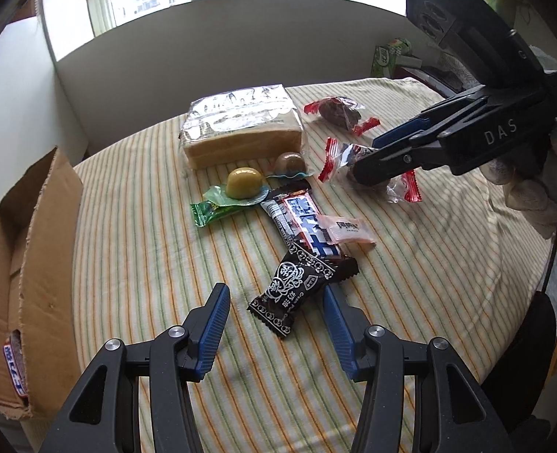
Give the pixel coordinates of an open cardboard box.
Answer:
(42, 261)

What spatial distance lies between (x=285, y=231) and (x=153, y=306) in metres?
0.099

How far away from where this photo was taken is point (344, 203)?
17.0 cm

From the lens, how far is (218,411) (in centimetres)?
9.0

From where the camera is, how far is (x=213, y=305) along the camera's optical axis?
9.7 centimetres

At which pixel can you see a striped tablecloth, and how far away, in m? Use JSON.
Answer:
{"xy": [141, 242], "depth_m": 0.153}

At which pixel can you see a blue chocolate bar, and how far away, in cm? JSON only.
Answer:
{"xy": [306, 220], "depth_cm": 13.9}

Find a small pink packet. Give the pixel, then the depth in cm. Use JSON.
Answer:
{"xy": [349, 229], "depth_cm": 13.6}

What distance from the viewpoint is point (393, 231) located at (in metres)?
0.154

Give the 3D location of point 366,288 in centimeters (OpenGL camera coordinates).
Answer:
(5.5, -3.9, -13.1)

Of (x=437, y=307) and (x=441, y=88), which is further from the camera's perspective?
(x=441, y=88)

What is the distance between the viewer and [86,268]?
13.8 centimetres

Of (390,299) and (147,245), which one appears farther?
(147,245)

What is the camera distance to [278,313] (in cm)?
11.8

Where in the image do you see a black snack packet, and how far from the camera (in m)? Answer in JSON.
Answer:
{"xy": [299, 288], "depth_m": 0.115}

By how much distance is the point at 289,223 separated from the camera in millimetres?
141

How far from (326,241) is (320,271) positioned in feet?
0.064

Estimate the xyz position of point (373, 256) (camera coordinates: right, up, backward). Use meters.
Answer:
(0.065, -0.020, -0.144)

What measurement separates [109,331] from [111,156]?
0.212m

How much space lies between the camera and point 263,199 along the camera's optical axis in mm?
167

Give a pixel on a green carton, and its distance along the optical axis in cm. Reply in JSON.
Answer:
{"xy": [389, 57], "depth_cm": 61.5}

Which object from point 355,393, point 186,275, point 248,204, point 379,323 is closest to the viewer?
point 355,393

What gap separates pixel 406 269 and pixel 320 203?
0.081 m
